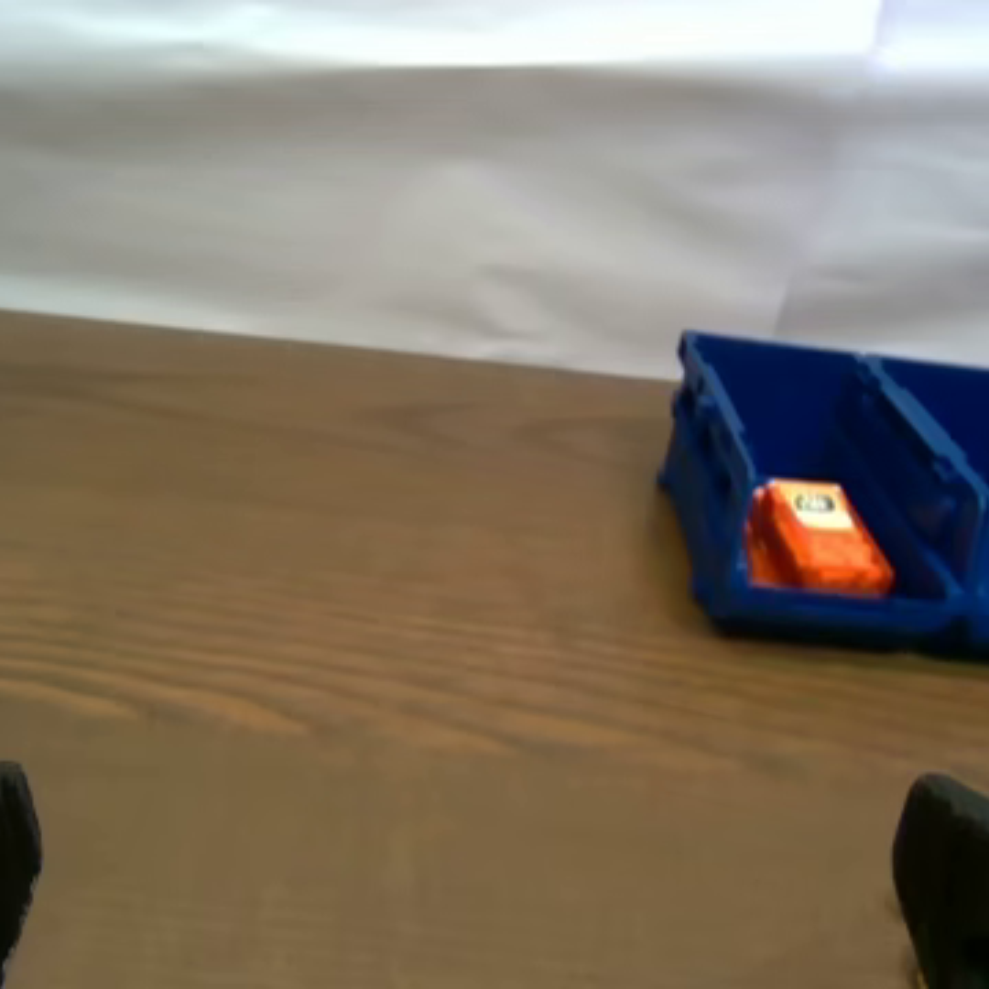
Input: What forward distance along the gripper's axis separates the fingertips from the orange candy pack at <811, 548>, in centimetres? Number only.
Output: 26.2
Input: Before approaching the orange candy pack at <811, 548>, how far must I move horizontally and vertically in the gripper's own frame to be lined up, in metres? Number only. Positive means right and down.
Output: +0.136, +0.112
